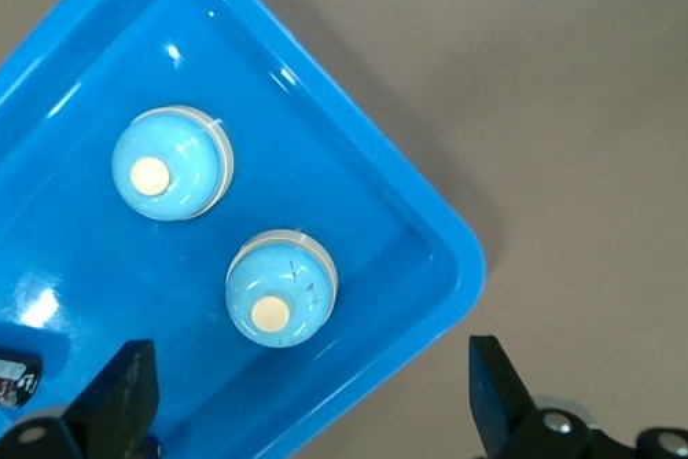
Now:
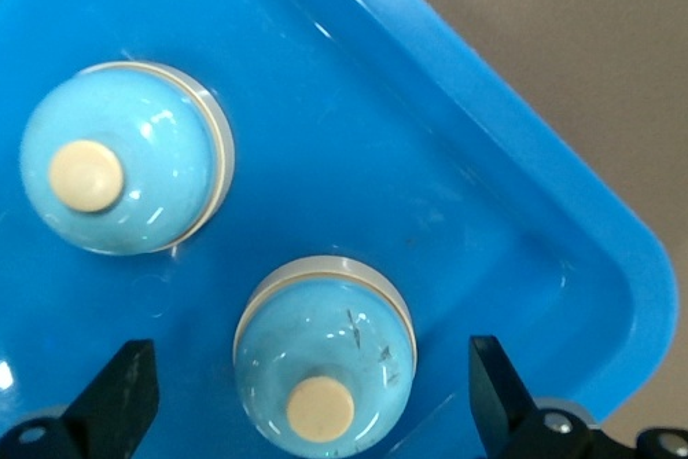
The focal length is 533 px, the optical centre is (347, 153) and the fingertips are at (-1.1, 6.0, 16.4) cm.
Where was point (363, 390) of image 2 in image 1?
[296, 306]
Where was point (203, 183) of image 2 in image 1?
[214, 180]
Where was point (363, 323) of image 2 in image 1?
[299, 269]
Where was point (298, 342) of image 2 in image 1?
[262, 276]
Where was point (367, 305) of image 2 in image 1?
[302, 259]
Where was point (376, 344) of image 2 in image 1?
[305, 281]
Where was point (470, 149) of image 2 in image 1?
[372, 173]
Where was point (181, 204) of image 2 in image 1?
[200, 193]
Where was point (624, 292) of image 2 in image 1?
[454, 264]
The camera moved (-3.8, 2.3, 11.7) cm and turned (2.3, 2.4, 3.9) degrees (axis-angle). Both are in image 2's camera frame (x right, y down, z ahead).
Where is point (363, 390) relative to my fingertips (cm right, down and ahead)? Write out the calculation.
Same point in image 1: (296, 306)
Lens distortion: small
Corrected for the turn = (296, 306) rotated by (-2.3, -2.4, -3.9) degrees = (284, 334)
Disparity in x = 284 − 363 = -79 px
Pixels from centre = 284 − 347 = -63 px
Depth = (focal length × move right − pixels from centre × move ahead) ÷ disparity = (533 × (-3.8) − (-63) × 11.7) ÷ (-79) = (-2025.4 − (-737.1)) ÷ (-79) = -1288.3 ÷ (-79) = 16.3 cm
Right of the camera = (x − centre x) × depth ÷ focal length = (363 − 347) × 16.3 ÷ 533 = 0.5 cm
Down from the camera = (y − centre y) × depth ÷ focal length = (390 − 153) × 16.3 ÷ 533 = 7.2 cm
From the fingertips = (right, down, depth) − fingertips = (0.5, 7.2, 16.3) − (-1.1, 6.0, 16.4) = (1.6, 1.2, -0.1) cm
Is that point where the fingertips would close? maybe
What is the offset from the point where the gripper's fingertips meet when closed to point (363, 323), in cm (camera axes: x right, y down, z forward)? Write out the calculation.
Same point in image 1: (299, 269)
Lens distortion: small
Corrected for the turn = (299, 269) rotated by (-2.3, -2.4, -3.9) degrees = (285, 296)
Disparity in x = 285 − 363 = -78 px
Pixels from centre = 285 − 347 = -62 px
Depth = (focal length × move right − pixels from centre × move ahead) ÷ disparity = (533 × (-3.8) − (-62) × 11.7) ÷ (-78) = (-2025.4 − (-725.4)) ÷ (-78) = -1300 ÷ (-78) = 16.7 cm
Right of the camera = (x − centre x) × depth ÷ focal length = (363 − 347) × 16.7 ÷ 533 = 0.5 cm
Down from the camera = (y − centre y) × depth ÷ focal length = (323 − 153) × 16.7 ÷ 533 = 5.3 cm
From the fingertips = (right, down, depth) − fingertips = (0.5, 5.3, 16.7) − (-1.1, 6.0, 16.4) = (1.6, -0.7, 0.3) cm
Is that point where the fingertips would close? yes
